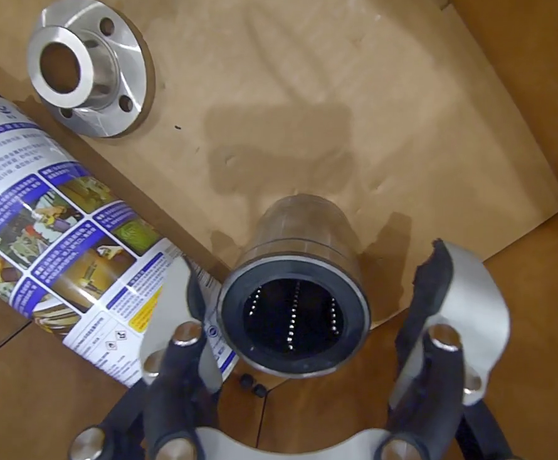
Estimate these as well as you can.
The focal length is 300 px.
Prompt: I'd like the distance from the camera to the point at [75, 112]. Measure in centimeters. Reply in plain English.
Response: The distance from the camera to the point at [75, 112] is 14.6 centimetres.

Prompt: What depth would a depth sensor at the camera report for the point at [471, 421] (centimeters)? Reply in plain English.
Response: The range from the camera to the point at [471, 421] is 6.5 centimetres.

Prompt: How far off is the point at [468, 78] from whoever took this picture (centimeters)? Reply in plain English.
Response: The point at [468, 78] appears at a camera distance of 12.0 centimetres.

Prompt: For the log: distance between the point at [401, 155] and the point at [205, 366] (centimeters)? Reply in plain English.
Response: The point at [401, 155] and the point at [205, 366] are 11.8 centimetres apart.

